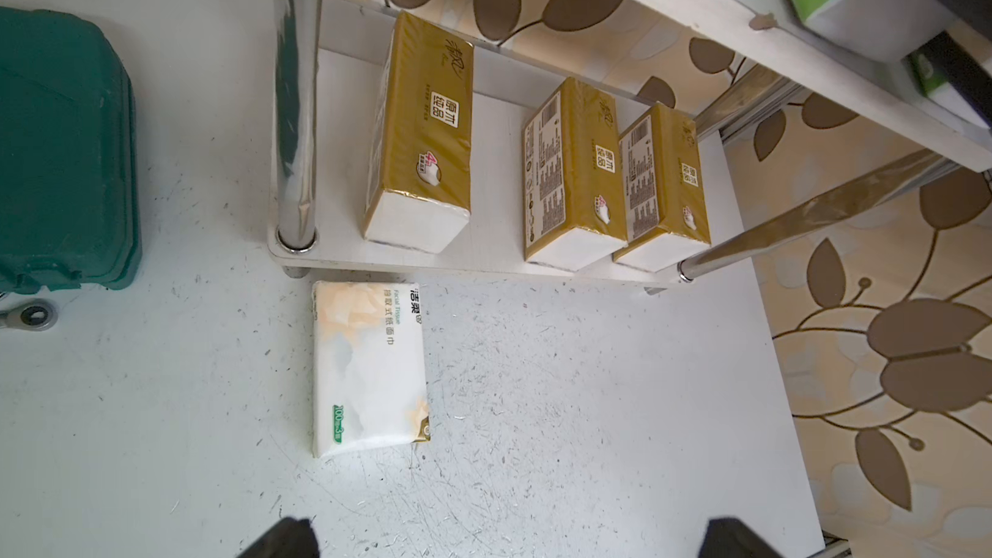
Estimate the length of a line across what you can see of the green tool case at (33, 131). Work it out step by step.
Actual span ≈ 18.8 cm
Edge pixels: (33, 11), (33, 292)
Span in the image = 292 - 11 = 281 px
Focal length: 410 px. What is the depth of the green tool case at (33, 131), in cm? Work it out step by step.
Depth = focal length * actual span / span in the image = 410 * 18.8 / 281 = 27.4 cm
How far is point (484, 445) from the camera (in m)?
0.422
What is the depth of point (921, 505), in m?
0.583
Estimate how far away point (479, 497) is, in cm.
40.7
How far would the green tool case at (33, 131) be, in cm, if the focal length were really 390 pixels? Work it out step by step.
Depth = focal length * actual span / span in the image = 390 * 18.8 / 281 = 26.1 cm
